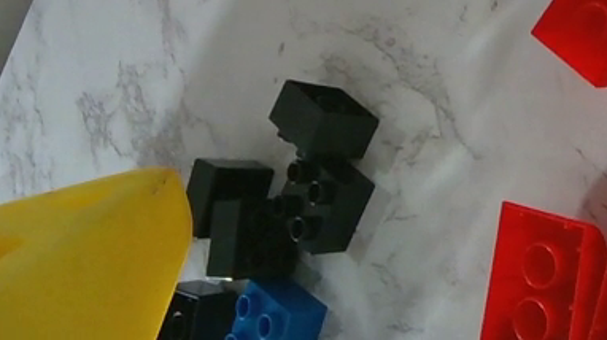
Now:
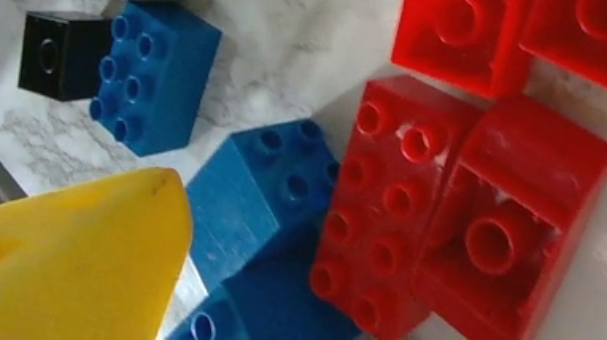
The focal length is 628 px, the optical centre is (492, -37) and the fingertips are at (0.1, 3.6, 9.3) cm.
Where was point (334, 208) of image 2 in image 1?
out of view
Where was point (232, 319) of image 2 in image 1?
out of view
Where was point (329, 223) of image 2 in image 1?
out of view
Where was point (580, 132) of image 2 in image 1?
out of view
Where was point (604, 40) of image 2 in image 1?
out of view
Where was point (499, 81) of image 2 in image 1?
out of view
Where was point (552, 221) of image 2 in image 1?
out of view
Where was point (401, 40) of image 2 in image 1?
[485, 334]
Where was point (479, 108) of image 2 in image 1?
out of view
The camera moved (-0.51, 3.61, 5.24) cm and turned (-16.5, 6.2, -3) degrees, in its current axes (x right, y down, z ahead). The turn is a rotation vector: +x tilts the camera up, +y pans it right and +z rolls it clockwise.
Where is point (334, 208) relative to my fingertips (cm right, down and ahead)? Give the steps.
Same point in image 1: out of view, so can't triangulate
Estimated depth ≈ 17.1 cm
Right of the camera = (x - centre x) * depth / focal length = (334 - 492) * 17.1 / 628 = -4.3 cm
Down from the camera = (y - centre y) * depth / focal length = (208 - (-37)) * 17.1 / 628 = 6.7 cm
From the fingertips = (right, down, depth) - fingertips = (-4.3, 6.7, 17.1) - (0.1, 3.6, 9.3) = (-4.4, 3.1, 7.8) cm
Would the fingertips close on that exact spot? no
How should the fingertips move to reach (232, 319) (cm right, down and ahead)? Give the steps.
Same point in image 1: out of view, so can't triangulate
Estimated depth ≈ 16.4 cm
Right of the camera ≈ -6.9 cm
Down from the camera ≈ 9.4 cm
From the fingertips = (right, down, depth) - fingertips = (-6.9, 9.4, 16.4) - (0.1, 3.6, 9.3) = (-7.0, 5.8, 7.1) cm
Would the fingertips close on that exact spot? no
